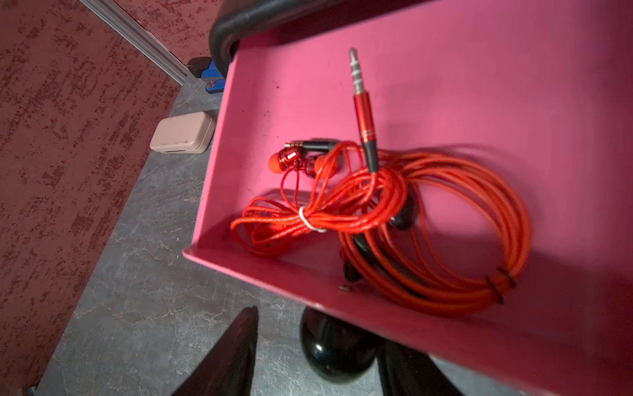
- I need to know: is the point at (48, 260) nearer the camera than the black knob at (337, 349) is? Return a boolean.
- false
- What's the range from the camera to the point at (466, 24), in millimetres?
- around 98 millimetres
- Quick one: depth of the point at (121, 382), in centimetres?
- around 31.8 centimetres
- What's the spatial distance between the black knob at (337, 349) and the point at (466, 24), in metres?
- around 0.135 metres
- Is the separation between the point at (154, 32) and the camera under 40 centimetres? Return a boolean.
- false
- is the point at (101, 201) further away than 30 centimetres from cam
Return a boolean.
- true
